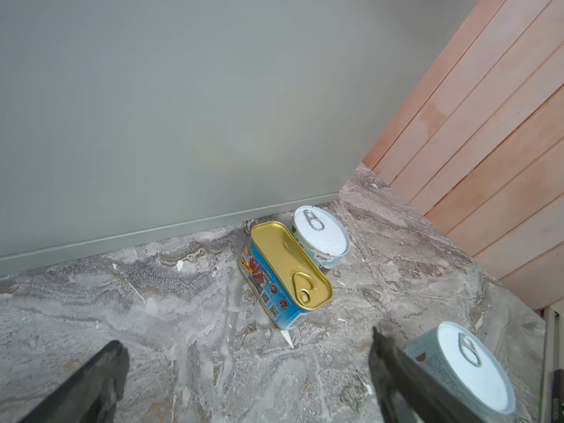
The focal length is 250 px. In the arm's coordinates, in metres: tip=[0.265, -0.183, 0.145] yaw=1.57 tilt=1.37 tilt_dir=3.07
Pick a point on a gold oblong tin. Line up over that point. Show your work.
Gold oblong tin: pixel (289, 265)
Going straight down, the gripper lands: below the picture
Gap right in the picture ≈ 0.082 m
Gap up in the picture ≈ 0.125 m
Picture right, in the arm's axes = (cos(yaw), sin(yaw)) = (cos(1.57), sin(1.57)) = (0.001, 1.000)
Picture up, in the arm's axes = (-sin(yaw), cos(yaw)) = (-1.000, 0.001)
Move = gap right · picture right + gap up · picture up = 0.082 · (0.001, 1.000) + 0.125 · (-1.000, 0.001) = (-0.125, 0.082) m
Goal = tip + move = (0.265, -0.183) + (-0.125, 0.082) = (0.140, -0.101) m
Length of the move = √((-0.125)² + 0.082²) = 0.149 m
Already lined up (within 0.02 m)? 0.149 ≥ 0.02, so no
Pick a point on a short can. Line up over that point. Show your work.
Short can: pixel (320, 231)
Going straight down, the gripper lands: below the picture
Gap right in the picture ≈ 0.125 m
Gap up in the picture ≈ 0.173 m
Picture right, in the arm's axes = (cos(yaw), sin(yaw)) = (cos(1.57), sin(1.57)) = (0.001, 1.000)
Picture up, in the arm's axes = (-sin(yaw), cos(yaw)) = (-1.000, 0.001)
Move = gap right · picture right + gap up · picture up = 0.125 · (0.001, 1.000) + 0.173 · (-1.000, 0.001) = (-0.173, 0.125) m
Goal = tip + move = (0.265, -0.183) + (-0.173, 0.125) = (0.092, -0.058) m
Length of the move = √((-0.173)² + 0.125²) = 0.213 m
Already lined up (within 0.02 m)? 0.213 ≥ 0.02, so no
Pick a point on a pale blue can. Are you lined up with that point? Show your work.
Pale blue can: pixel (466, 368)
Going straight down, the gripper lands: below the picture
Gap right in the picture ≈ 0.251 m
Gap up in the picture ≈ 0.048 m
Picture right, in the arm's axes = (cos(yaw), sin(yaw)) = (cos(1.57), sin(1.57)) = (0.001, 1.000)
Picture up, in the arm's axes = (-sin(yaw), cos(yaw)) = (-1.000, 0.001)
Move = gap right · picture right + gap up · picture up = 0.251 · (0.001, 1.000) + 0.048 · (-1.000, 0.001) = (-0.048, 0.251) m
Goal = tip + move = (0.265, -0.183) + (-0.048, 0.251) = (0.217, 0.068) m
Length of the move = √((-0.048)² + 0.251²) = 0.256 m
Lined up (within 0.02 m)? 0.256 ≥ 0.02, so no
